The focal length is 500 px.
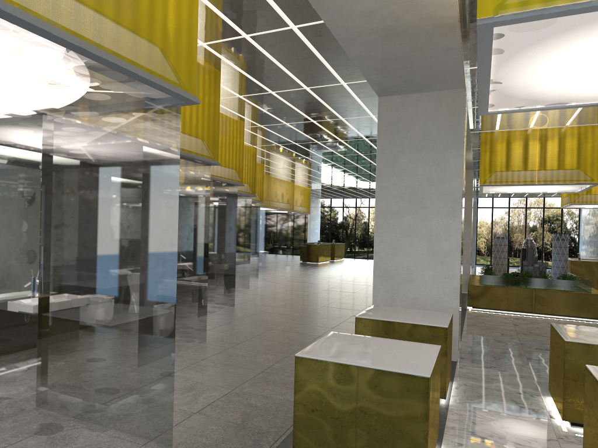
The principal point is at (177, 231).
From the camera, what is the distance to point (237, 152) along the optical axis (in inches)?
609

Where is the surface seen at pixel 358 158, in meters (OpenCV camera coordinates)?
(8.35, -3.35, 22.97)

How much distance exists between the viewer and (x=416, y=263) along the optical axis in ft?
33.4

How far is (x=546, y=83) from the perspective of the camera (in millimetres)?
5426

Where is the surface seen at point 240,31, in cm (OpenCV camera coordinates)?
(112, -351, 876)

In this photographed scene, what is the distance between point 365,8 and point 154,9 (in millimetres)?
3173

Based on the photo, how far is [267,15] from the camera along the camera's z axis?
796 cm

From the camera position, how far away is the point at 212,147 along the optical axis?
10.6m

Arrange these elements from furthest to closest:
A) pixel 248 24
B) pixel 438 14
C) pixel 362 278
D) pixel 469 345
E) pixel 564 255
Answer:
pixel 362 278, pixel 564 255, pixel 469 345, pixel 248 24, pixel 438 14

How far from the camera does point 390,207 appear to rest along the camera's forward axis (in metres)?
10.4

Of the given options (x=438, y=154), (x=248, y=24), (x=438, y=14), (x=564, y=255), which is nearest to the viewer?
(x=438, y=14)

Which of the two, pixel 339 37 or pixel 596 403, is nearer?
pixel 596 403

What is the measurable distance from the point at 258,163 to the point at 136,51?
2106 cm

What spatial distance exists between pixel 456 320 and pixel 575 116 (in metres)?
8.61

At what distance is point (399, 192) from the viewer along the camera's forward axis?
33.9 feet

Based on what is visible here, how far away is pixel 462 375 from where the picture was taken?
345 inches

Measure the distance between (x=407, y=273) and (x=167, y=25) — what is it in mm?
7682

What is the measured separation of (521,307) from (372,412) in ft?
47.4

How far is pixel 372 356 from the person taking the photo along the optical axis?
5.28m

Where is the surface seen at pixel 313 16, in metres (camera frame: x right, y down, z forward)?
(2.17, -3.43, 7.95)

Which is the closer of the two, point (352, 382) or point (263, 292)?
point (352, 382)

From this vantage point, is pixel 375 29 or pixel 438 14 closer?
pixel 438 14

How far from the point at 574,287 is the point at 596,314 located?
3.12ft
